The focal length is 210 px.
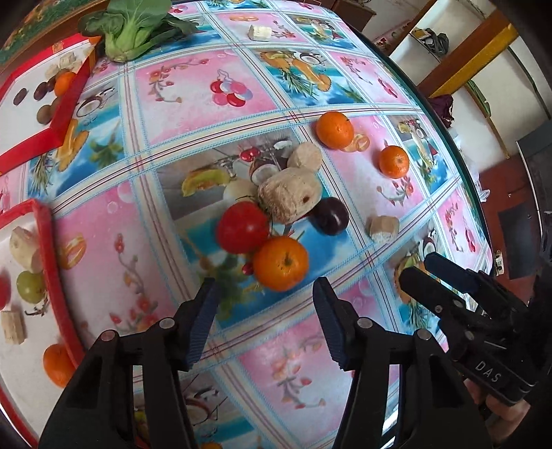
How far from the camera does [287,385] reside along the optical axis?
0.129 meters

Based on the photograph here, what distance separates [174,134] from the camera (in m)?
0.154

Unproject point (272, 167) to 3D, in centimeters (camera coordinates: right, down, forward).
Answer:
(0.5, -4.7, 16.7)

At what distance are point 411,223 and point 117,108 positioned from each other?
33.1 centimetres

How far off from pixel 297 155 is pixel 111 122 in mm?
173

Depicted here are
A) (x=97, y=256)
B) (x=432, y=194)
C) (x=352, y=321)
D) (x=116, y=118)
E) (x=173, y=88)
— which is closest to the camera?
(x=352, y=321)

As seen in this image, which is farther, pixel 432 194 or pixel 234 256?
pixel 432 194

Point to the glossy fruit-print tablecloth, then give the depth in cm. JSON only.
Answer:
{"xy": [214, 90], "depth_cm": 17.5}

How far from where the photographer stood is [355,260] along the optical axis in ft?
0.550

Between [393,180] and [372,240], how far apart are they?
0.277 feet

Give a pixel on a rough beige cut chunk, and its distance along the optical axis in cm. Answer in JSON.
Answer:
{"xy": [289, 194], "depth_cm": 12.7}

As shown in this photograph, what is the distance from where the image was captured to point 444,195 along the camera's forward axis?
23.5cm

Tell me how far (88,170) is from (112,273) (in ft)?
0.297

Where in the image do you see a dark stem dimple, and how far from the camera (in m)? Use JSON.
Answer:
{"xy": [289, 262], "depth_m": 0.123}

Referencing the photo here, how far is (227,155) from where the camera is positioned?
160mm

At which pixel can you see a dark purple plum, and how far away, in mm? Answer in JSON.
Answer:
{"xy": [331, 214], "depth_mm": 147}

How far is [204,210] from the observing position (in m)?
0.147

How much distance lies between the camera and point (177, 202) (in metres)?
0.143

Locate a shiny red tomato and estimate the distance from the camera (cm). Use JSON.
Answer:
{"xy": [242, 227], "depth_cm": 12.5}

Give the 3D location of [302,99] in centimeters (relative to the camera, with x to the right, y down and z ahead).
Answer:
(4.0, -13.7, 19.8)

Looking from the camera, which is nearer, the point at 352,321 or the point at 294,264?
the point at 352,321

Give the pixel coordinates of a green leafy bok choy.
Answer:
[132, 29]

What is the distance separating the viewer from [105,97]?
0.146 m
